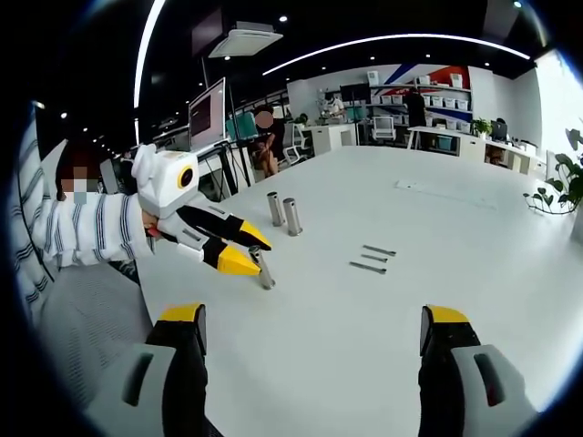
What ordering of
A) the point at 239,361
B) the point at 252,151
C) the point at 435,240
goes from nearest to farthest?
the point at 239,361 → the point at 435,240 → the point at 252,151

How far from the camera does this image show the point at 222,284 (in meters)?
0.256

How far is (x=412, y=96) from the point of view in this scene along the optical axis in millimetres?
3203

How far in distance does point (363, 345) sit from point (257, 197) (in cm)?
47.3

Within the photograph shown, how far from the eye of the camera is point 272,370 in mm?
143

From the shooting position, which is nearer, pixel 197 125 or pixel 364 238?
pixel 364 238

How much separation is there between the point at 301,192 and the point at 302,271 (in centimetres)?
29.6

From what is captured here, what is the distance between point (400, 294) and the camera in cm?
19.6

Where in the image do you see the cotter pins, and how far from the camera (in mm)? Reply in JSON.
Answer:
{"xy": [373, 257], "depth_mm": 261}

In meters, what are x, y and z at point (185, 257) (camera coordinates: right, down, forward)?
(-0.236, 0.068, 0.328)

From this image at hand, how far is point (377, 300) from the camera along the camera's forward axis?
0.647 feet

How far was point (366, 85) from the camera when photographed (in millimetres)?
3035

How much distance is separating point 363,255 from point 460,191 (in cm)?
38.1

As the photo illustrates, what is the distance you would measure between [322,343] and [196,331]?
0.139 m

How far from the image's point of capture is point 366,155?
0.815 meters

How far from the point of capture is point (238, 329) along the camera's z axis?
0.189 metres

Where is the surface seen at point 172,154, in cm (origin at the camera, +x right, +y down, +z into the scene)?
(-15.1, -7.9, 17.4)

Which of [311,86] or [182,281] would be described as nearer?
[182,281]
